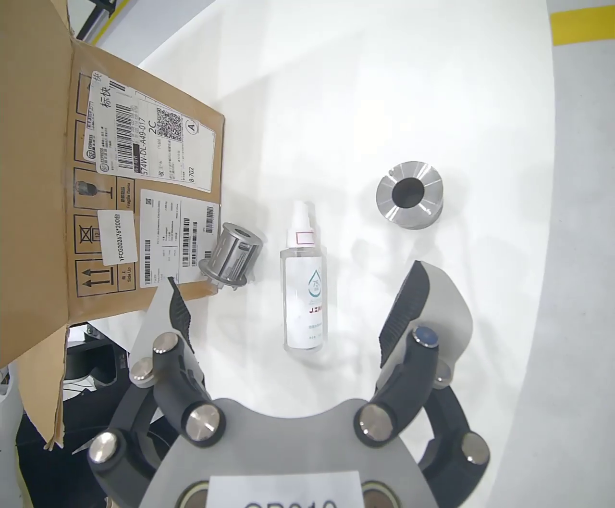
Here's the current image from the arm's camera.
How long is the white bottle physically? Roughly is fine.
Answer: 14 centimeters
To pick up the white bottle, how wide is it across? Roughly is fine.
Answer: 4 centimeters
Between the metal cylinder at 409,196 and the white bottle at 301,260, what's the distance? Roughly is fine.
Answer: 10 centimeters
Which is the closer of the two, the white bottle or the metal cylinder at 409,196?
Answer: The metal cylinder
